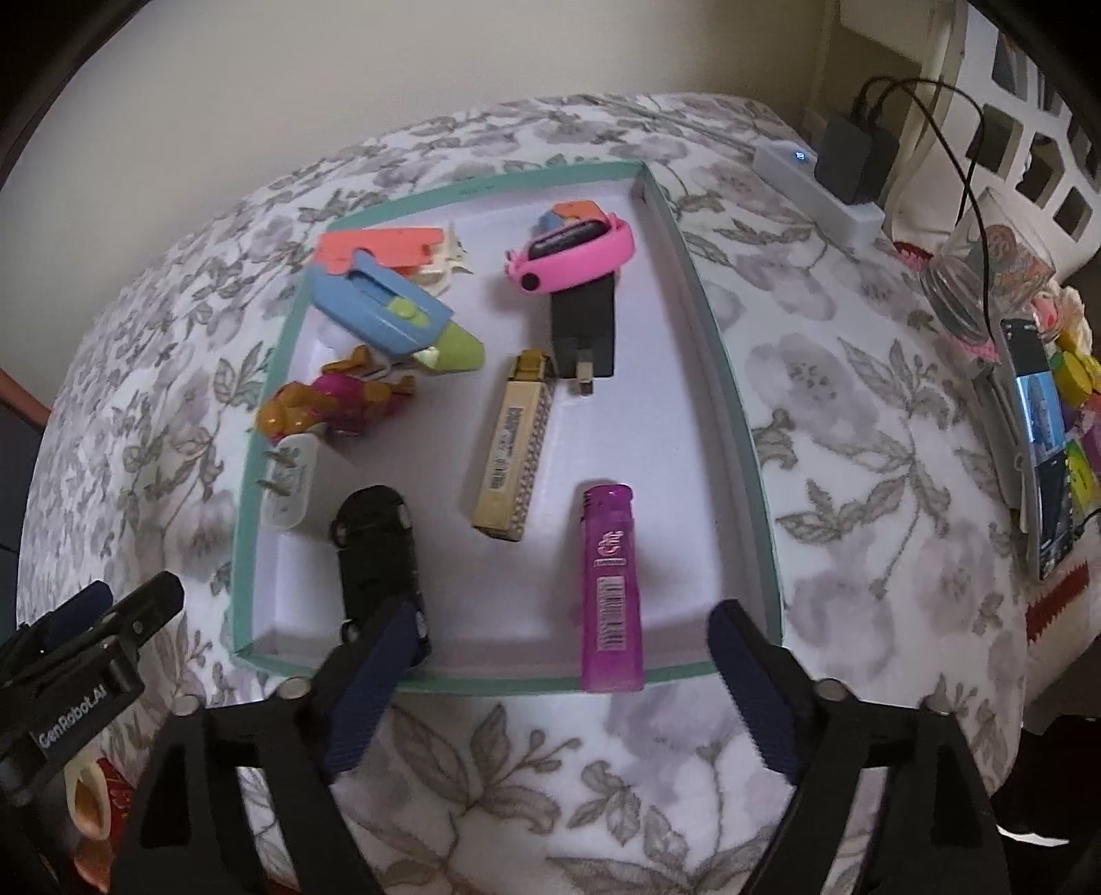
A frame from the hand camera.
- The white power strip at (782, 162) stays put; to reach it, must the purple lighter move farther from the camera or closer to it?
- Farther.
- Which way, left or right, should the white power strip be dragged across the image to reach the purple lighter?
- Left.
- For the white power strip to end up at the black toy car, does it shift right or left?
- Left.
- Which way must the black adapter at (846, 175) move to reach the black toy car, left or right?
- Left.
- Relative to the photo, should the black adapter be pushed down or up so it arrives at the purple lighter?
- Down.
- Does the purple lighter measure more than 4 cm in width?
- No.
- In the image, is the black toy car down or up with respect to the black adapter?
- Down.
